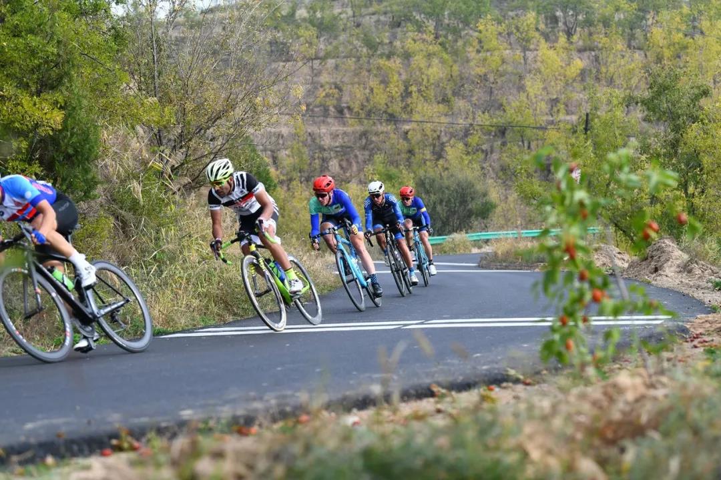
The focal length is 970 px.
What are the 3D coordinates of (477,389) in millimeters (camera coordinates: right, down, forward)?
(795, 1018, 6559)

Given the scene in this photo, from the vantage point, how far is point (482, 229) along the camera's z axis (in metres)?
57.7

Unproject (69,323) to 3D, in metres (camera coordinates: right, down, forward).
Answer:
(-2.64, 0.76, 8.74)

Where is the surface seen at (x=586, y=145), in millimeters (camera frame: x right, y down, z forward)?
(6923, -2914, 29594)

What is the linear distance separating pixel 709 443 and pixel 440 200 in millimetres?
54179

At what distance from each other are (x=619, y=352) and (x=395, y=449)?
4463 millimetres

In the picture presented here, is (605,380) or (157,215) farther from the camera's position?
(157,215)

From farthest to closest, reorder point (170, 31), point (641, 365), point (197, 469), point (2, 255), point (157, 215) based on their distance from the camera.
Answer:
point (170, 31), point (157, 215), point (2, 255), point (641, 365), point (197, 469)

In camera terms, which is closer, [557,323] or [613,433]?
[613,433]

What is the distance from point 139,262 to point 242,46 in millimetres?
6611

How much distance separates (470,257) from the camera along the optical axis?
122 ft

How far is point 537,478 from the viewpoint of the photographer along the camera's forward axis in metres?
3.52

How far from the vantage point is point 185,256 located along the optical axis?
14094mm

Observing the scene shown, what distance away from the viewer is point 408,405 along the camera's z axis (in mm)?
6160

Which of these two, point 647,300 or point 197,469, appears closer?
point 197,469

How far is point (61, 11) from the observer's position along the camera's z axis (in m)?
12.3

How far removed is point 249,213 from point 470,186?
47644 millimetres

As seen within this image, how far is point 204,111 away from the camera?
57.6 feet

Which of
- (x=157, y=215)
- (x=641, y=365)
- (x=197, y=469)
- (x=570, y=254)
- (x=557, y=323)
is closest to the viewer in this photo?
(x=197, y=469)

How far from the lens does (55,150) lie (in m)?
12.1

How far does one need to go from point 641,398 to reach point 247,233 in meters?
7.23

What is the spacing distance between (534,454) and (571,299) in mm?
1511

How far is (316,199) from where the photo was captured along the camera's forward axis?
13852 mm
